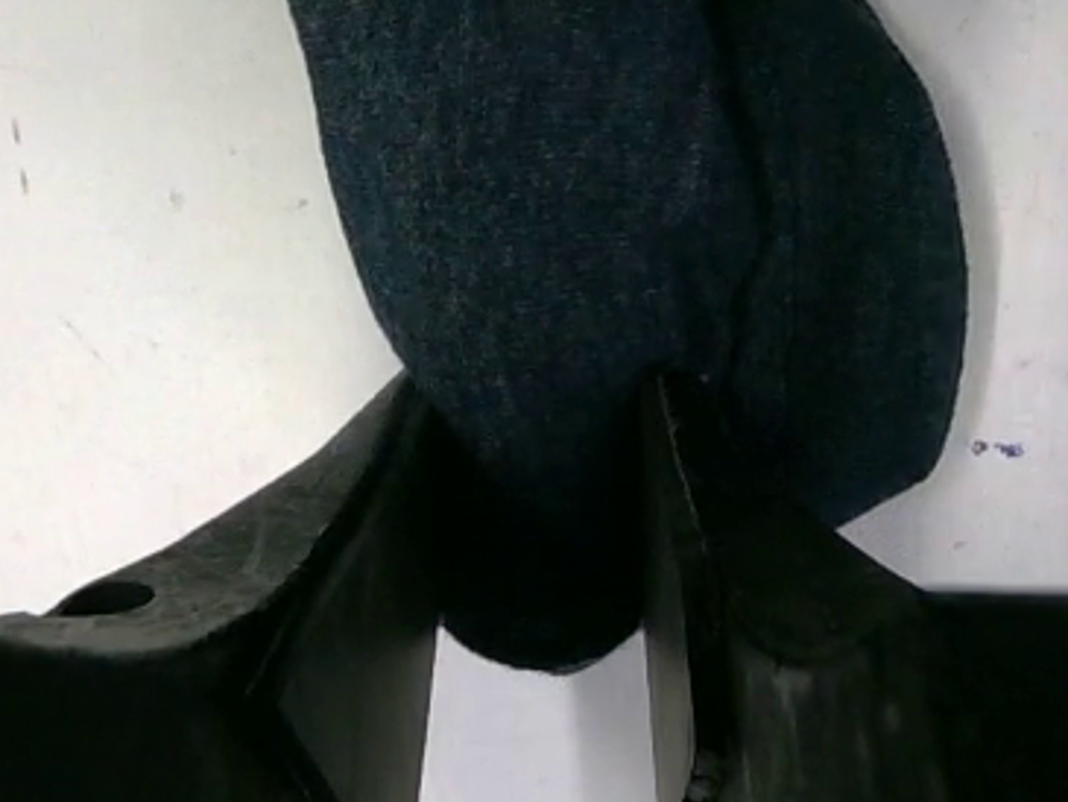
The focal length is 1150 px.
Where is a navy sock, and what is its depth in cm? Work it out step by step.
Pixel: (621, 162)
Endpoints: (382, 326), (954, 177)
Size in pixels = sqrt((954 - 382)^2 + (326 - 177)^2) = 591 px
Physical size ≈ 6.7 cm
Depth = focal length * physical size / size in pixels = 1150 * 6.7 / 591 = 13.0 cm
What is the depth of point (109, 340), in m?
0.184
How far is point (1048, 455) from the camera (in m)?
0.148
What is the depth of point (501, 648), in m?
0.129
